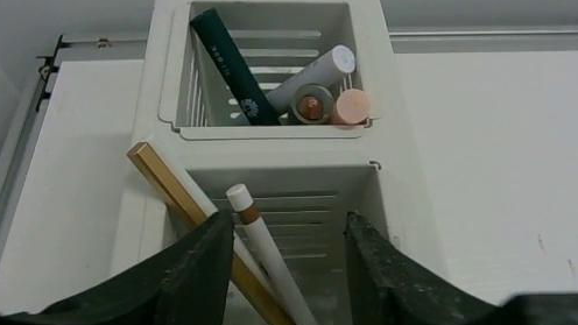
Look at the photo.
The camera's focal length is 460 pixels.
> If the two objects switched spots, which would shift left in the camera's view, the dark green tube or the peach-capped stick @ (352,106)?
the peach-capped stick
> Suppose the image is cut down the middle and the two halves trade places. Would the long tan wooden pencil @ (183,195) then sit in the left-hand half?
no
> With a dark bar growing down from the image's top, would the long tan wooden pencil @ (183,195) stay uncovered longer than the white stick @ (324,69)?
yes
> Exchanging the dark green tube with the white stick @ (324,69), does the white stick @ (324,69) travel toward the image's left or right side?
left
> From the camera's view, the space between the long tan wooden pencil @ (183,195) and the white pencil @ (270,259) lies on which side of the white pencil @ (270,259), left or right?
left
